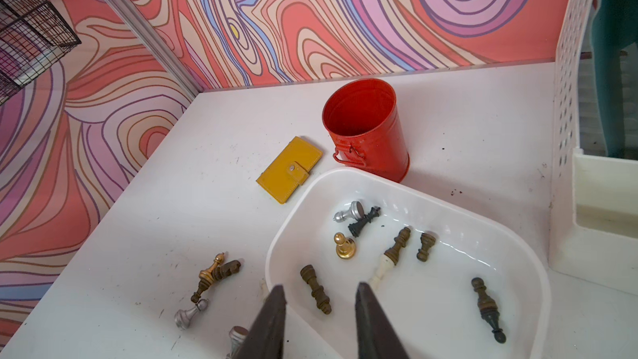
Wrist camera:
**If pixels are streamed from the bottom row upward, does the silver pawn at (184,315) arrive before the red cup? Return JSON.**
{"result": "yes"}

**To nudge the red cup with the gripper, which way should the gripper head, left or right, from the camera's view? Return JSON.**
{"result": "right"}

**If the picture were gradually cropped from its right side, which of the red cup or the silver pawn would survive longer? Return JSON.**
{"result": "the silver pawn"}

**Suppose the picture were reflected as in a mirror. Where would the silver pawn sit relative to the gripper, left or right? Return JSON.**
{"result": "right"}

